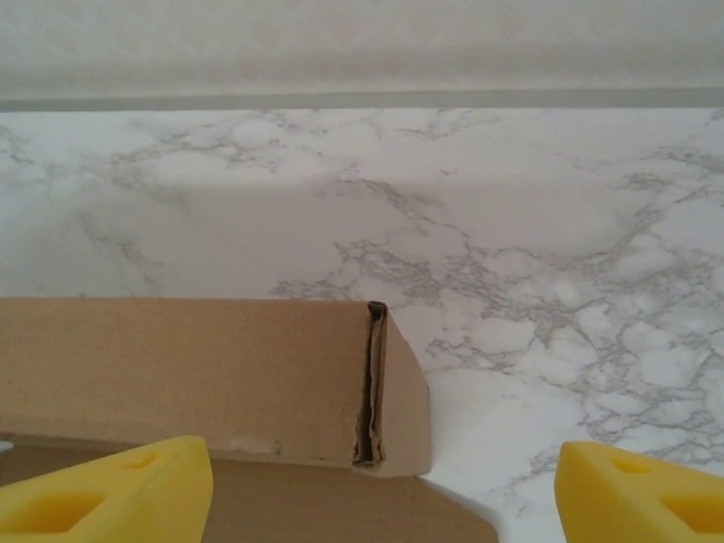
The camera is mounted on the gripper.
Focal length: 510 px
which farther the spot at pixel [565, 115] or the spot at pixel [114, 373]: the spot at pixel [565, 115]
the spot at pixel [354, 162] minus the box at [163, 366] depth: 22.7 centimetres
straight-line distance the spot at pixel [565, 115] to the box at [163, 366]: 33.7 centimetres
range to the spot at pixel [688, 191]: 32.8 centimetres
range to the spot at pixel [569, 304]: 31.1 centimetres
the spot at pixel [563, 12] camera range: 34.5 centimetres
depth to the spot at pixel [675, 49]: 35.6 centimetres
